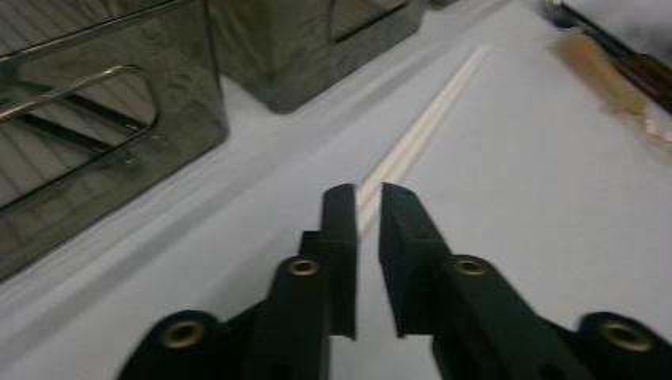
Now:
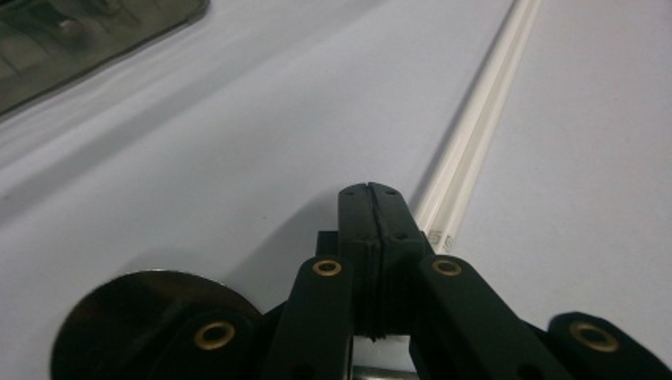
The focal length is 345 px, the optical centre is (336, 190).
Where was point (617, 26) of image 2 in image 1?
[548, 115]
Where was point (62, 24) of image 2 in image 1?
[128, 162]
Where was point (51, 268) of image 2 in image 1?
[114, 345]
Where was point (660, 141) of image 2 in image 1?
[596, 203]
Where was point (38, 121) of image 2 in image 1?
[106, 230]
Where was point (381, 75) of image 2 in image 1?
[362, 172]
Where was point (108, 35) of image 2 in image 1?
[158, 164]
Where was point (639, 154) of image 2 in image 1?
[581, 215]
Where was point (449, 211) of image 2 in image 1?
hidden
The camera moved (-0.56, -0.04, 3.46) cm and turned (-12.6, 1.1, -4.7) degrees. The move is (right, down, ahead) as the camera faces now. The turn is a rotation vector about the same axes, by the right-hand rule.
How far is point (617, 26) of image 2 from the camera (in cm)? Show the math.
Same point in image 1: (548, 115)
Lens distortion: small
Without the rotation = (548, 115) rotated by (12.6, -1.1, 4.7) degrees = (562, 51)
Shift in x = 562 - 617 = -55 px
Pixels from centre = 562 - 336 = 226 px
Depth = (focal length * move right - pixels from centre * move ahead) / shift = (345 * (-0.56) - 226 * 3.46) / (-55) = (-193.2 - 781.96) / (-55) = -975.16 / (-55) = 17.7 cm
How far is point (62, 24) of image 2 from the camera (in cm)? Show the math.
Same point in image 1: (128, 162)
Lens distortion: small
Without the rotation = (128, 162) rotated by (12.6, -1.1, 4.7) degrees = (115, 63)
Shift in x = 115 - 62 = 53 px
Pixels from centre = 115 - 336 = -221 px
Depth = (focal length * move right - pixels from centre * move ahead) / shift = (345 * (-0.56) - (-221) * 3.46) / 53 = (-193.2 - (-764.66)) / 53 = 571.46 / 53 = 10.8 cm
